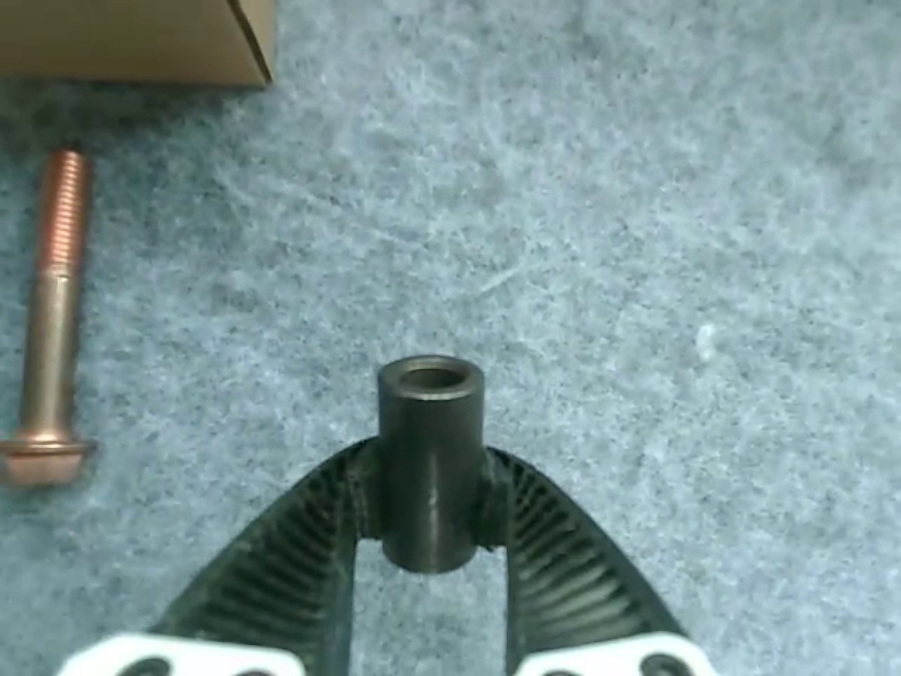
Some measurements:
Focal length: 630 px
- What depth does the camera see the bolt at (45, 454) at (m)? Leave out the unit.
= 0.13
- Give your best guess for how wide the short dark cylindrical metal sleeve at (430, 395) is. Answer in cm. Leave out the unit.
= 2
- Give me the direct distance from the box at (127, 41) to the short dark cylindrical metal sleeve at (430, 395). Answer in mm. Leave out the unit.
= 98
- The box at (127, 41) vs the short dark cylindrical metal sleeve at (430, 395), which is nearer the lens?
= short dark cylindrical metal sleeve
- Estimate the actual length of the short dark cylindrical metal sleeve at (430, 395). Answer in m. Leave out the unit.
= 0.04
